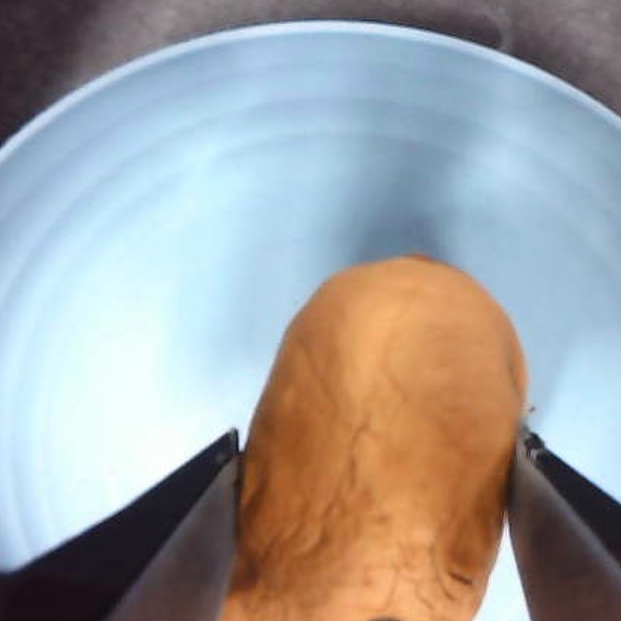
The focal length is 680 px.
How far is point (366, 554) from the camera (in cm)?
10.2
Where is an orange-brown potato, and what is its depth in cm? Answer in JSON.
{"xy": [379, 453], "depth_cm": 10.7}
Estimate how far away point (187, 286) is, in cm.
16.4
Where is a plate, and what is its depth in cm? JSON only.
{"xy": [101, 296], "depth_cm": 16.4}
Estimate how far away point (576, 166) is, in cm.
14.9
